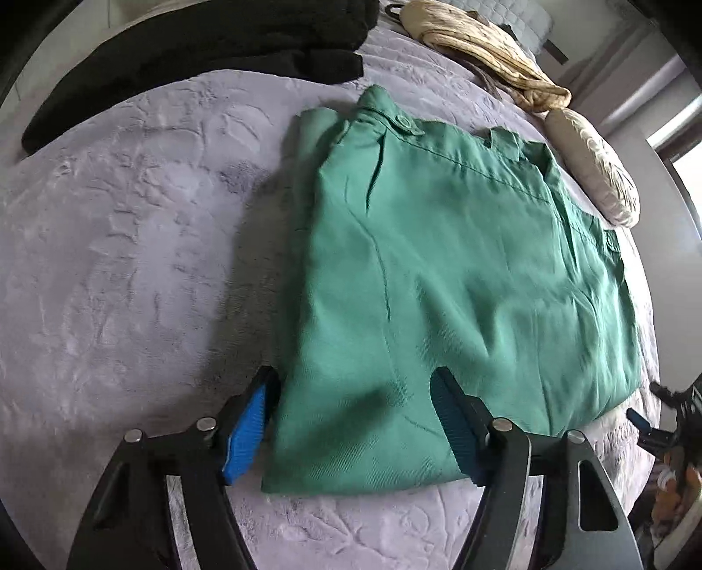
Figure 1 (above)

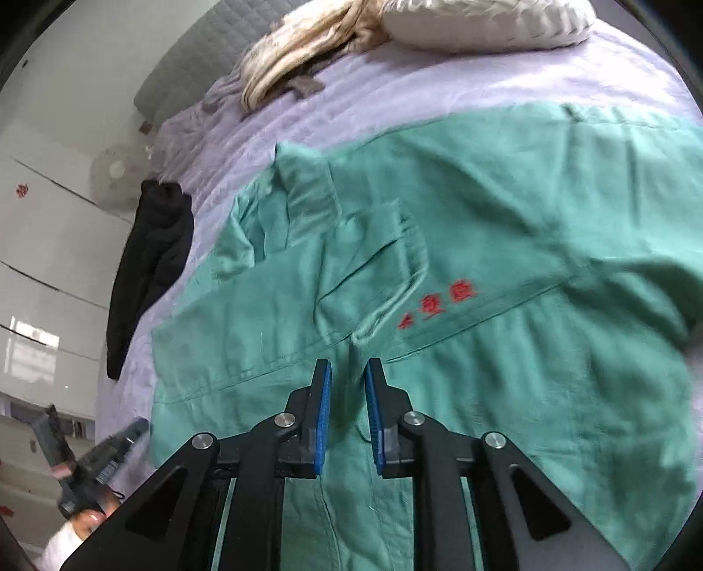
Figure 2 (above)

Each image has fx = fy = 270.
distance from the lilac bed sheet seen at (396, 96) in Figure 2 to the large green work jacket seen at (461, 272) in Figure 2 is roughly 250mm
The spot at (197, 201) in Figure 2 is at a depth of 491mm.
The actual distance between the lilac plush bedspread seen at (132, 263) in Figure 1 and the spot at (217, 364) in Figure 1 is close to 78mm.
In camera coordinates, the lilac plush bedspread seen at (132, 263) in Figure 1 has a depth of 116mm.
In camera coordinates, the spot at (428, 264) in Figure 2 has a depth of 155mm.
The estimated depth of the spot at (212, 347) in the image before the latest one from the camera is 126mm.
